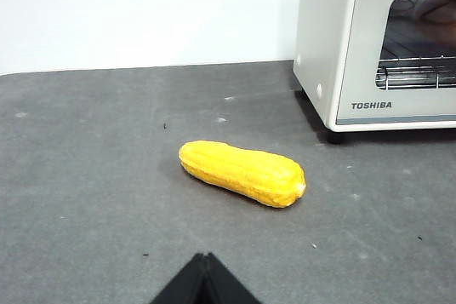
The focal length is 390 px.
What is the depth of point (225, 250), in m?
0.307
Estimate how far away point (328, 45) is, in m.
0.405
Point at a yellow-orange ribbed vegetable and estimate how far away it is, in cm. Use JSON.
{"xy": [270, 178], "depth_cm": 32.7}
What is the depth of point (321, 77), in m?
0.435
